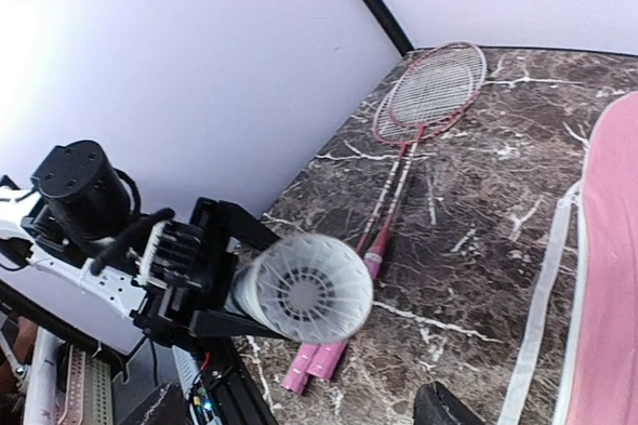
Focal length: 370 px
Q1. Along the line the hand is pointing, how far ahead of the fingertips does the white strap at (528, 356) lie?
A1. Approx. 13.5 centimeters

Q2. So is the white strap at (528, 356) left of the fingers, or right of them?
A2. Right

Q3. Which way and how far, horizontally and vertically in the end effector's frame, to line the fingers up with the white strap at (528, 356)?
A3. 21.0 centimeters to the right; 14.9 centimeters down

